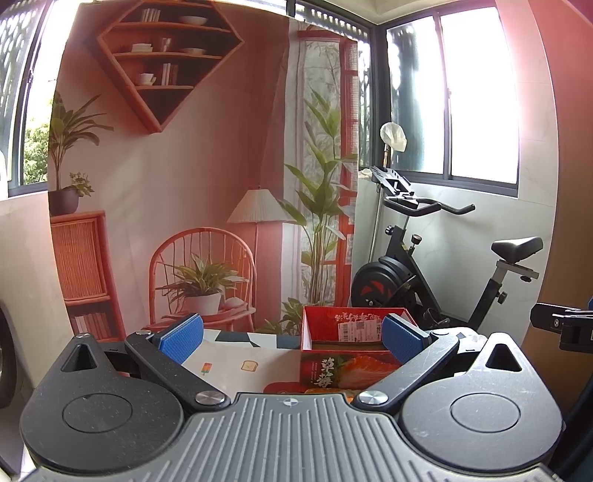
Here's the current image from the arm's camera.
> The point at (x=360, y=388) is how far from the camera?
584 mm
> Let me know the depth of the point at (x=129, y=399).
52 mm
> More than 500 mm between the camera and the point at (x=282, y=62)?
yes
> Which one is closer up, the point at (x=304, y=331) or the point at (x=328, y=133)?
the point at (x=304, y=331)
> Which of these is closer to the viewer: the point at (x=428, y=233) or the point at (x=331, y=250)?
the point at (x=331, y=250)
